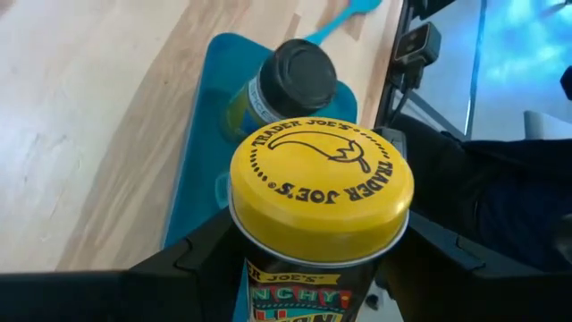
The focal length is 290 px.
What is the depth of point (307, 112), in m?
0.169
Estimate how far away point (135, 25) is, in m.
0.228
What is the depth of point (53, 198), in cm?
18.6
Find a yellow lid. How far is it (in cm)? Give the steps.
Location: (323, 178)
Edge pixels: (231, 190), (412, 190)
Size in the image = 412 − 231 = 181 px
Physical size ≈ 4.4 cm
Depth = focal length × physical size / size in the image = 290 × 4.4 / 181 = 7.0 cm
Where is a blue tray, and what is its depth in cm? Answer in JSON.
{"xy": [237, 55], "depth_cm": 26.8}
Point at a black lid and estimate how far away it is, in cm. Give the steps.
Location: (298, 80)
Edge pixels: (273, 55), (324, 106)
Size in the image = √((324 − 273)² + (106 − 55)²) = 72 px
Physical size ≈ 4.1 cm
Depth = focal length × physical size / size in the image = 290 × 4.1 / 72 = 16.5 cm
